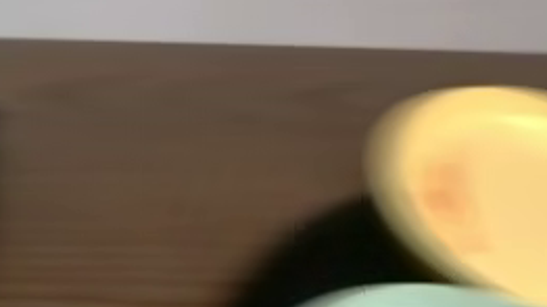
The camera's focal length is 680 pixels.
The surface at 299,157 sits 47.5 cm from the camera.
The distance from the camera to the surface at 126,1 is 57.6 cm.
Looking through the camera, the surface at 330,157 is about 48.0 cm away.
The direct distance between the surface at 389,84 and the surface at 126,1 works out to 23.8 cm.
The distance from the camera to the surface at 389,84 comes out to 59.6 cm.
The estimated distance from the surface at 502,222 to the surface at 330,157 is 13.0 cm.
Measured from the camera, the surface at 122,291 is 34.3 cm away.
